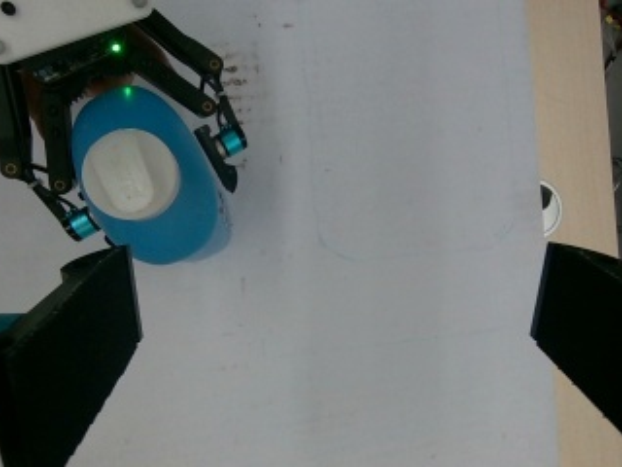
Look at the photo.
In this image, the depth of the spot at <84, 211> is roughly 21.2 cm.
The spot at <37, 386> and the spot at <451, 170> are 35.6 cm apart.
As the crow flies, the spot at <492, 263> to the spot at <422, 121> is 13.5 cm.
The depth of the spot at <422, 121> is 36.5 cm.
